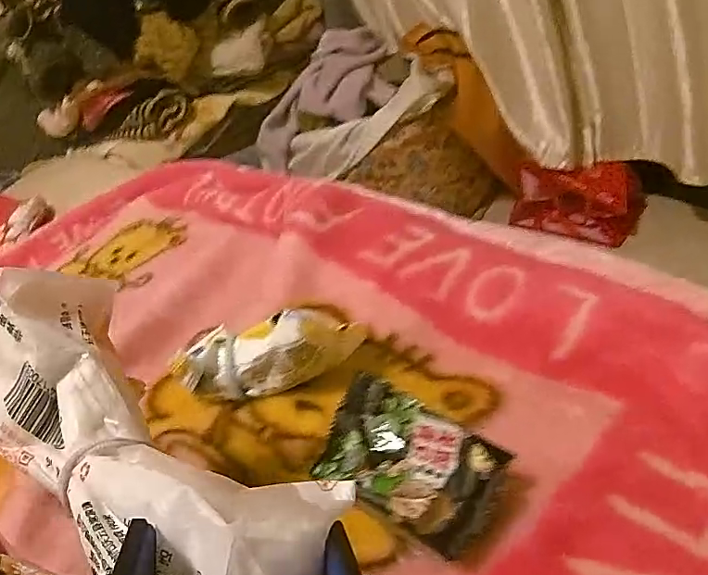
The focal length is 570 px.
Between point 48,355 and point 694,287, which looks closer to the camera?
point 48,355

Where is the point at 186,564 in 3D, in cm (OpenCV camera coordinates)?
(-3.3, 5.6, 10.1)

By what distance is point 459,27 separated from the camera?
1363mm

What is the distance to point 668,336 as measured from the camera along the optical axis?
256mm

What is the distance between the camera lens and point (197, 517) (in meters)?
0.105

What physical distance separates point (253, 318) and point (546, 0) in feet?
3.988

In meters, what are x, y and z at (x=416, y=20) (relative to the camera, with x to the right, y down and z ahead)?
(0.226, -0.833, 1.632)

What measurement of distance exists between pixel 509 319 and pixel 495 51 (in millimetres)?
1195

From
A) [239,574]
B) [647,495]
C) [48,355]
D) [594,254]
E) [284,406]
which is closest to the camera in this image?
[239,574]

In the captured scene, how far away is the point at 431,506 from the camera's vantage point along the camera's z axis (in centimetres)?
19.3

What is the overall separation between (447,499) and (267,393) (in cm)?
13.2

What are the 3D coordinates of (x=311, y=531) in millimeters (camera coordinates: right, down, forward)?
(-7, 47, 104)

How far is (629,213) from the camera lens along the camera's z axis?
1323mm

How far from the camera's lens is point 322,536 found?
10.5 cm

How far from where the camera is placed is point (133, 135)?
60.53 inches

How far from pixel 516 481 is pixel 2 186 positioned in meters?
1.895

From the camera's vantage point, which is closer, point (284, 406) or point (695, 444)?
point (695, 444)

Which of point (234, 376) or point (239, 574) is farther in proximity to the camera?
point (234, 376)

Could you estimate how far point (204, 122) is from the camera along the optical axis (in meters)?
1.596

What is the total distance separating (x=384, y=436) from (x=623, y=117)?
134.6 cm

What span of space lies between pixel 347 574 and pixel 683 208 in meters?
1.537

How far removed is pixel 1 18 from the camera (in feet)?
5.548

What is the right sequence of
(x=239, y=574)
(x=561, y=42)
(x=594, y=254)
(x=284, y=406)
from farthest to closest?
1. (x=561, y=42)
2. (x=594, y=254)
3. (x=284, y=406)
4. (x=239, y=574)
